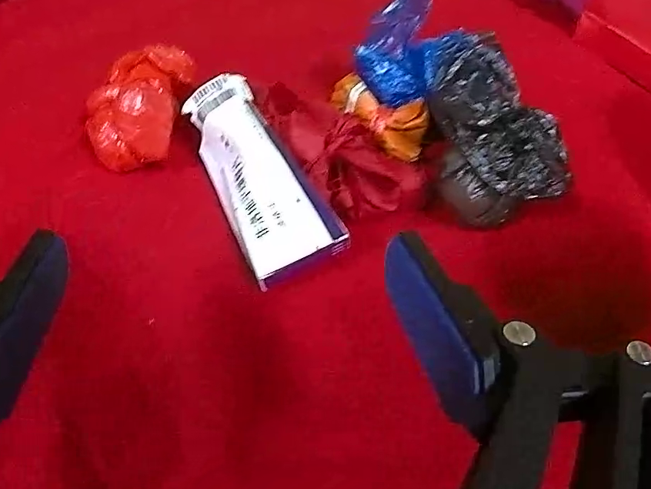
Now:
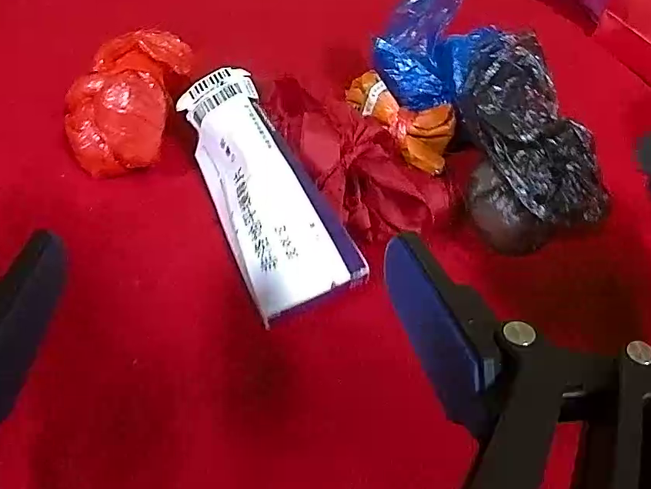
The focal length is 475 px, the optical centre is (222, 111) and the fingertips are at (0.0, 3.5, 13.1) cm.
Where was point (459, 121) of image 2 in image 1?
[431, 113]
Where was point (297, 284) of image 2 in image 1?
[286, 249]
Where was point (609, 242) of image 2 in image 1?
[573, 214]
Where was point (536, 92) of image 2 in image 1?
[499, 84]
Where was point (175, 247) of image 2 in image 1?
[181, 229]
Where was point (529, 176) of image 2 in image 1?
[491, 156]
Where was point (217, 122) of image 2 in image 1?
[217, 120]
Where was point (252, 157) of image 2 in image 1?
[247, 148]
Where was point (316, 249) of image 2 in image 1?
[302, 219]
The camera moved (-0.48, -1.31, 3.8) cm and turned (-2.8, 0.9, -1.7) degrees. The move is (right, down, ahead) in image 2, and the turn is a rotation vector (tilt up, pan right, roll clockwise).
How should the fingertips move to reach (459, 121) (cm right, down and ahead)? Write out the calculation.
Same point in image 1: (431, 113)
Lens distortion: too large to triangulate
Depth ≈ 24.3 cm
Right of the camera ≈ 13.3 cm
Down from the camera ≈ 0.5 cm
From the fingertips = (right, down, depth) - fingertips = (13.3, 0.5, 24.3) - (0.0, 3.5, 13.1) = (13.3, -3.0, 11.2) cm
Between the fingers? no
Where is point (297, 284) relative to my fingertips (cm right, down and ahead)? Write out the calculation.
Same point in image 1: (286, 249)
Lens distortion: too large to triangulate
Depth ≈ 17.1 cm
Right of the camera ≈ 2.8 cm
Down from the camera ≈ 6.6 cm
From the fingertips = (right, down, depth) - fingertips = (2.8, 6.6, 17.1) - (0.0, 3.5, 13.1) = (2.8, 3.1, 4.0) cm
Between the fingers? no
